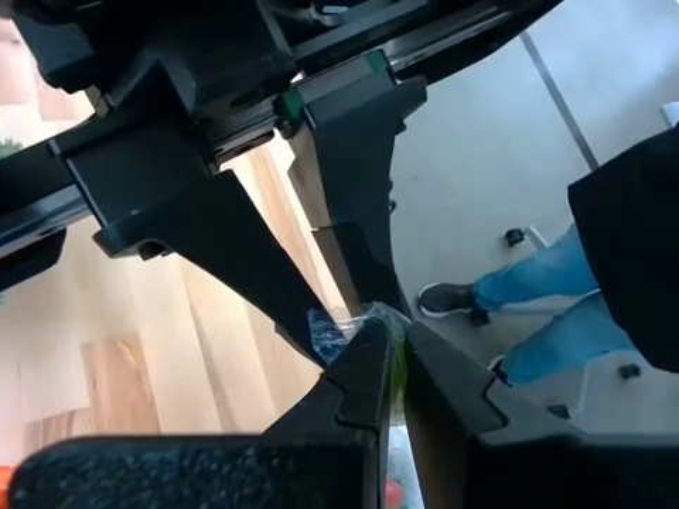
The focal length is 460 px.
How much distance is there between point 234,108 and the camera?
9.6cm

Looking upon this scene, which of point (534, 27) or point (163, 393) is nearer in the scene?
point (163, 393)

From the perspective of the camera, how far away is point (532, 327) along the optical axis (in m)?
1.487

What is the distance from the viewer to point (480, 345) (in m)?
1.403

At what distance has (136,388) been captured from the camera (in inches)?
14.20

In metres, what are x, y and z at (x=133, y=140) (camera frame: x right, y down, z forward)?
(-0.043, -0.024, 0.096)

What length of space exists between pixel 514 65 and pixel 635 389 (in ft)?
4.871

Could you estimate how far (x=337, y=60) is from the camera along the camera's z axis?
0.342 feet

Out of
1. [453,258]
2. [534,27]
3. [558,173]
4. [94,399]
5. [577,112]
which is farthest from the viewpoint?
[534,27]

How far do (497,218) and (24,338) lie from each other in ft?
5.211

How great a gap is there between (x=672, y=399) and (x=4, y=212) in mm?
2050

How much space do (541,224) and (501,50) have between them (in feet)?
3.050

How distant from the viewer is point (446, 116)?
1818mm

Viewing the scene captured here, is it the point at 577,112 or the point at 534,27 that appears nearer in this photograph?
the point at 577,112

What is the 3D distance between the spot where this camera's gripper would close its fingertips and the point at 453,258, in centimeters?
149.2

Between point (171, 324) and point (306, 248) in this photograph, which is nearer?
point (171, 324)

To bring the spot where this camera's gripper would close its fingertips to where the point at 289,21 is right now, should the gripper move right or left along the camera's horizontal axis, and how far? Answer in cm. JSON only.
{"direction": "left", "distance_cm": 2.4}

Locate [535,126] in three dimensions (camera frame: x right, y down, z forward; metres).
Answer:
(0.865, -0.565, 1.993)

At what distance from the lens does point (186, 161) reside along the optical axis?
3.77 inches

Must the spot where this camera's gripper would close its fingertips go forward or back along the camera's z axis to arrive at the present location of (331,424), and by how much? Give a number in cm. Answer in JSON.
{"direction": "back", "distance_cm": 4.9}

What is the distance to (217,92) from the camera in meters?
0.089

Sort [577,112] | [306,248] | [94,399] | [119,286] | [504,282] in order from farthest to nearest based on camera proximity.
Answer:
[577,112] > [504,282] > [306,248] > [119,286] > [94,399]

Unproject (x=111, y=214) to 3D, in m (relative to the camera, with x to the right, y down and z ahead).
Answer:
(-0.046, -0.008, 0.094)

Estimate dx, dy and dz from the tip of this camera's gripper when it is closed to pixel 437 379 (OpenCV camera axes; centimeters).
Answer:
(0.2, 0.0, -3.6)

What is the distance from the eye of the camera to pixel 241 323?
16.03 inches

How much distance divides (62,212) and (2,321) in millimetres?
321

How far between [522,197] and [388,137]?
183.5 cm
